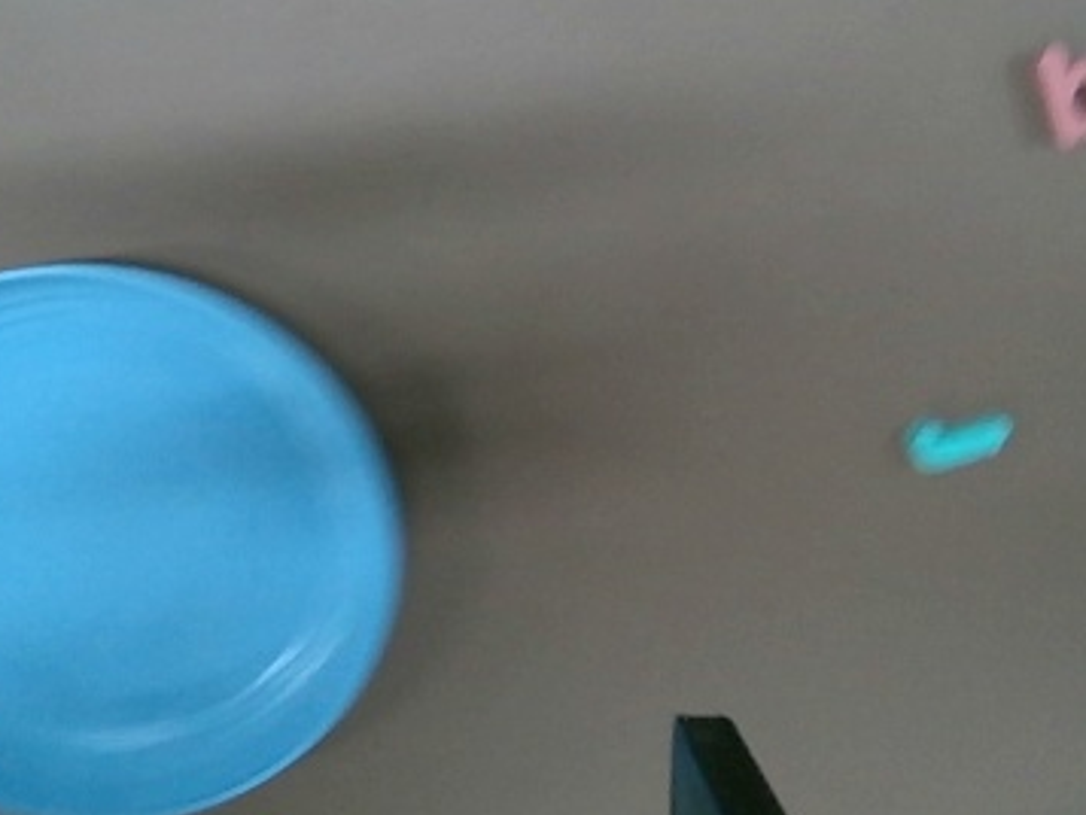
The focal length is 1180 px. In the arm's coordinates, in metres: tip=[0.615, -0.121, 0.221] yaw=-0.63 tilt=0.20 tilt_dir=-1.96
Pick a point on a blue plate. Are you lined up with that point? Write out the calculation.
Blue plate: at (83, 512)
Spot straight below the gripper: (335, 292)
Offset right in the image ~ -0.088 m
Offset up in the image ~ -0.070 m
Image right, in the arm's axes = (cos(yaw), sin(yaw)) = (cos(-0.63), sin(-0.63)) = (0.808, -0.589)
Image up, in the arm's axes = (-sin(yaw), cos(yaw)) = (0.589, 0.808)
Move = offset right * image right + offset up * image up = -0.088 * (0.808, -0.589) + (-0.070) * (0.589, 0.808) = (-0.112, -0.005) m
Goal = tip + move = (0.615, -0.121) + (-0.112, -0.005) = (0.503, -0.126) m
Length of the move = sqrt((-0.112)**2 + (-0.005)**2) = 0.112 m
Lined up (within 0.02 m)? 0.112 >= 0.02, so no
